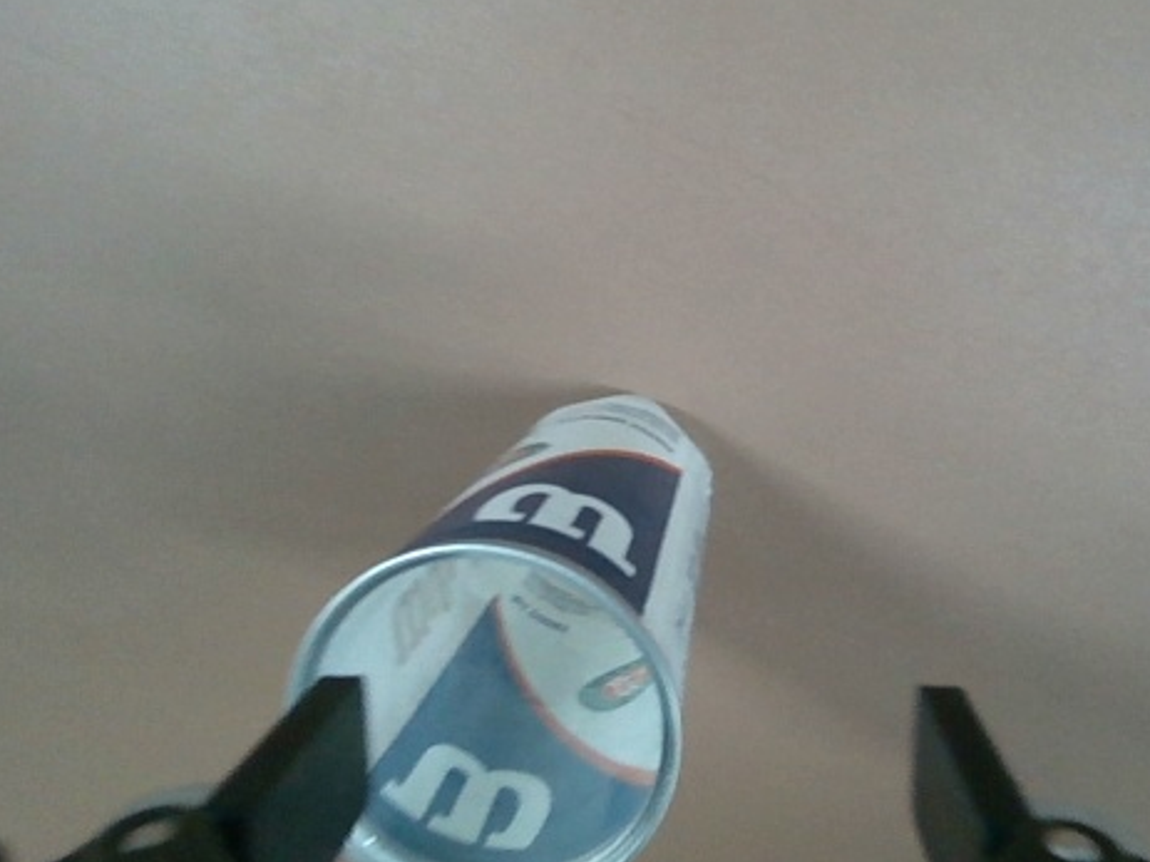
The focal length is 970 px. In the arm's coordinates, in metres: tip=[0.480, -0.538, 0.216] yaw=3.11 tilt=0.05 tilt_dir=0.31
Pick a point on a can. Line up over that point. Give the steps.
Can: pixel (587, 572)
Going straight down, the gripper lands at: (658, 672)
Offset right in the image ≈ -0.015 m
Offset up in the image ≈ 0.020 m
Image right, in the arm's axes = (cos(yaw), sin(yaw)) = (cos(3.11), sin(3.11)) = (-1.000, 0.032)
Image up, in the arm's axes = (-sin(yaw), cos(yaw)) = (-0.032, -1.000)
Move = offset right × image right + offset up × image up = -0.015 × (-1.000, 0.032) + 0.020 × (-0.032, -1.000) = (0.014, -0.020) m
Target = tip + move = (0.480, -0.538) + (0.014, -0.020) = (0.494, -0.558) m
Length of the move = √(0.014² + (-0.020)²) = 0.024 m
Lined up before the move (within 0.02 m)? 0.024 ≥ 0.02, so no
